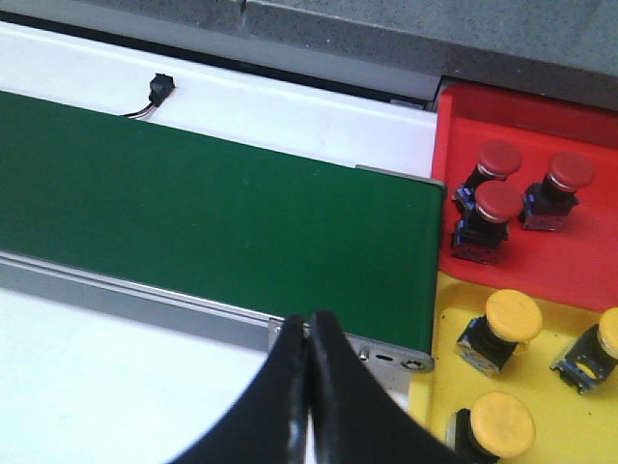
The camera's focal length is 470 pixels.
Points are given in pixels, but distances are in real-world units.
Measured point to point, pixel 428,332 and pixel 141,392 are 0.212 meters apart.
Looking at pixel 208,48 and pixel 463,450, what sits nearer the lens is pixel 463,450.
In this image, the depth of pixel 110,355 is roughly 0.368 meters.
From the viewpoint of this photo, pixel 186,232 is 0.355 meters away.
